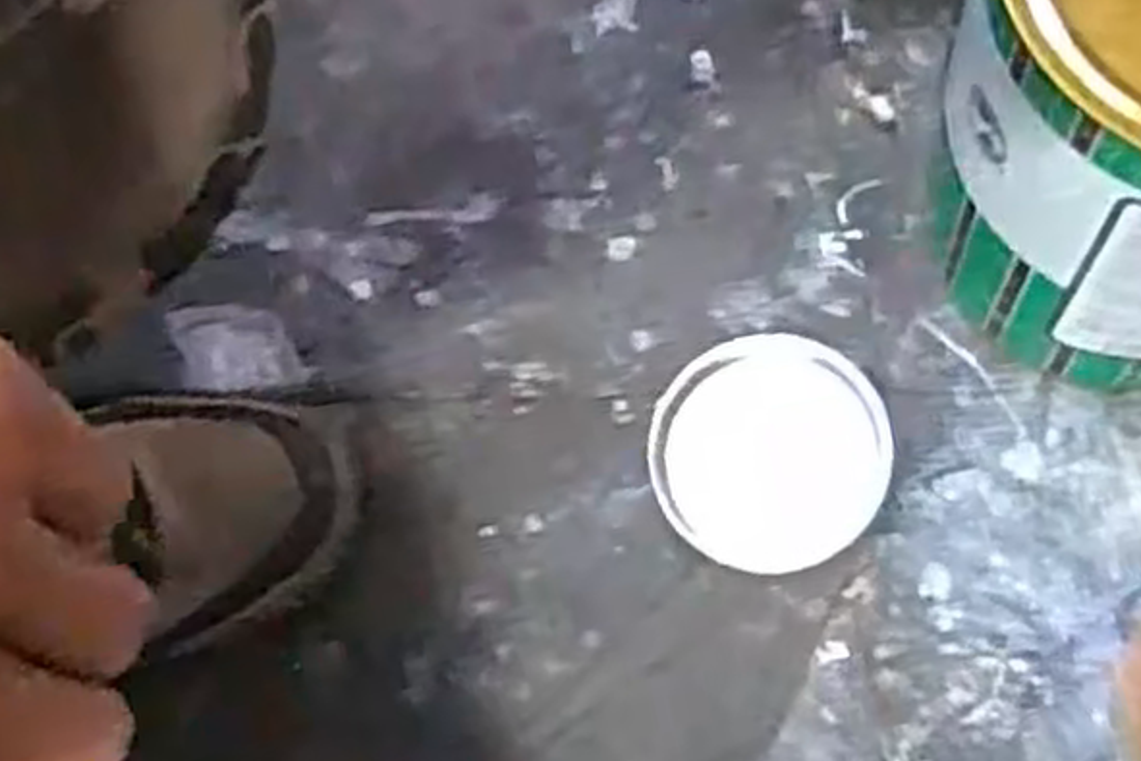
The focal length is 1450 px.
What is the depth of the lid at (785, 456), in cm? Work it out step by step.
Edge pixels: (645, 456), (894, 456)
Real size ≈ 9.9 cm
Size in pixels = 894 - 645 = 249 px
Distance = focal length × real size / size in pixels = 1450 × 9.9 / 249 = 57.7 cm
